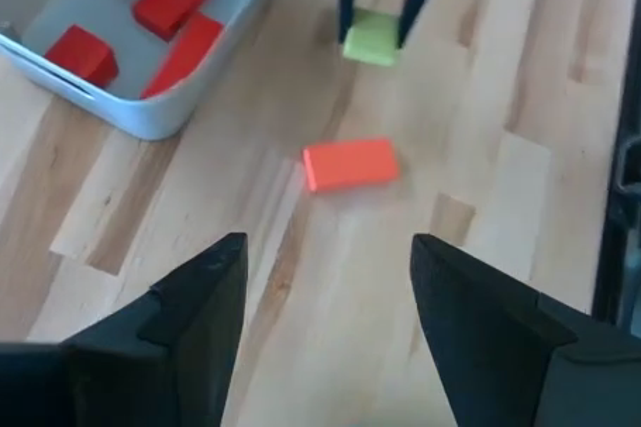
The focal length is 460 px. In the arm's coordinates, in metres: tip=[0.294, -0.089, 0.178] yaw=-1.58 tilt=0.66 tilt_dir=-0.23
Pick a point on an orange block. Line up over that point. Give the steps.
Orange block: at (354, 164)
Spot straight below the gripper: (261, 295)
Offset right in the picture ≈ 0.059 m
Offset up in the picture ≈ 0.085 m
Picture right, in the arm's axes = (cos(yaw), sin(yaw)) = (cos(-1.58), sin(-1.58)) = (-0.009, -1.000)
Picture up, in the arm's axes = (-sin(yaw), cos(yaw)) = (1.000, -0.009)
Move = offset right × picture right + offset up × picture up = 0.059 × (-0.009, -1.000) + 0.085 × (1.000, -0.009) = (0.084, -0.060) m
New position = tip + move = (0.294, -0.089) + (0.084, -0.060) = (0.378, -0.149) m
Distance to move = √(0.084² + (-0.060)²) = 0.103 m
Lined up before the move (within 0.02 m)? 0.103 ≥ 0.02, so no
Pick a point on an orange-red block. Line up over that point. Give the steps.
Orange-red block: at (78, 52)
Spot straight below the gripper: (261, 295)
Offset right in the picture ≈ -0.119 m
Offset up in the picture ≈ 0.141 m
Picture right, in the arm's axes = (cos(yaw), sin(yaw)) = (cos(-1.58), sin(-1.58)) = (-0.009, -1.000)
Picture up, in the arm's axes = (-sin(yaw), cos(yaw)) = (1.000, -0.009)
Move = offset right × picture right + offset up × picture up = -0.119 × (-0.009, -1.000) + 0.141 × (1.000, -0.009) = (0.142, 0.118) m
New position = tip + move = (0.294, -0.089) + (0.142, 0.118) = (0.436, 0.029) m
Distance to move = √(0.142² + 0.118²) = 0.185 m
Lined up before the move (within 0.02 m)? 0.185 ≥ 0.02, so no
